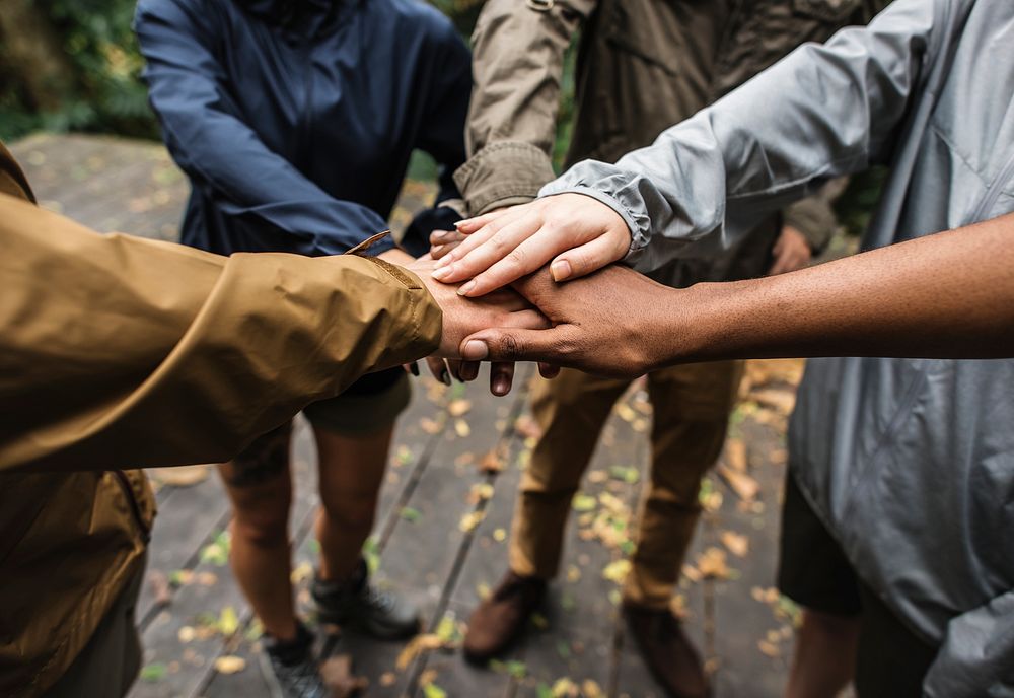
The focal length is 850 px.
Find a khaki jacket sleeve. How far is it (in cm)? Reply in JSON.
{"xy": [816, 214], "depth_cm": 161.4}
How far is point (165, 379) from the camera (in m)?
0.828
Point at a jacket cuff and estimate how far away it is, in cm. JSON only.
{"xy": [417, 313], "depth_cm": 104.4}
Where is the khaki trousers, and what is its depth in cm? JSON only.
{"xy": [666, 485], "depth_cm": 165.3}
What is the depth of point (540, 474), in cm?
167.2
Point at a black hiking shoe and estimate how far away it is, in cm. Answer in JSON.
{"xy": [365, 607], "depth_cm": 172.4}
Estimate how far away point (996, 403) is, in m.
1.045
